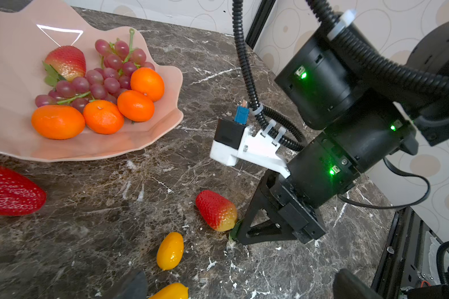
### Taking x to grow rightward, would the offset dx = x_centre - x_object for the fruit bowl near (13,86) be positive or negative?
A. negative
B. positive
B.

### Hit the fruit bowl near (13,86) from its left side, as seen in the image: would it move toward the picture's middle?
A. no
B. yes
B.

